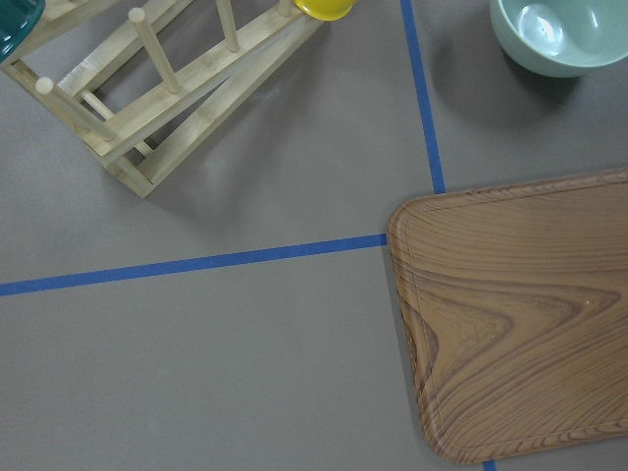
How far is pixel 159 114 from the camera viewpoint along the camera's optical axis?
30.9 centimetres

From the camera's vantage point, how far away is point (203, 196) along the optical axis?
1.286ft

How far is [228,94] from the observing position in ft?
1.285

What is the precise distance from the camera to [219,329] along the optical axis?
37.4 centimetres

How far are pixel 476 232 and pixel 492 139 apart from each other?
90 mm

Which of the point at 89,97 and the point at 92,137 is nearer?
the point at 92,137

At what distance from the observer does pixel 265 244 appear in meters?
0.387

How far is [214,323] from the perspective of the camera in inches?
14.74

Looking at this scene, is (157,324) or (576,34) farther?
(576,34)

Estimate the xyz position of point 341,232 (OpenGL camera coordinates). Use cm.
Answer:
(2.3, 0.5, -39.0)

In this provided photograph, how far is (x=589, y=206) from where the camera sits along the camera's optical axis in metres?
0.387

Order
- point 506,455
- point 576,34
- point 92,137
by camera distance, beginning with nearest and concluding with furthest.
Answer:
point 92,137 < point 506,455 < point 576,34

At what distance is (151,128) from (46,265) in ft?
0.531

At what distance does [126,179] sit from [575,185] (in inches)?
14.41

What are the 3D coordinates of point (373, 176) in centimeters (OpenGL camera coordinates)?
(5.2, 5.4, -40.0)

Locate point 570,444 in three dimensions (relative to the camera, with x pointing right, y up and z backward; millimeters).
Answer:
(202, -163, -358)

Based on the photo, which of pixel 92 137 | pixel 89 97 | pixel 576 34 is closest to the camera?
pixel 92 137

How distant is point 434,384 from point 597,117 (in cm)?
28.2

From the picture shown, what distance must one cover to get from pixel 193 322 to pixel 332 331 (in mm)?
114

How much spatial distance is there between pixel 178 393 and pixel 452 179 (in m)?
0.292

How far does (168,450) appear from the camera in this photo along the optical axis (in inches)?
14.06

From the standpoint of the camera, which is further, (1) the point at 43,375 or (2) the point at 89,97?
(2) the point at 89,97

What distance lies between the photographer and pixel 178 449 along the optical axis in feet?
1.172
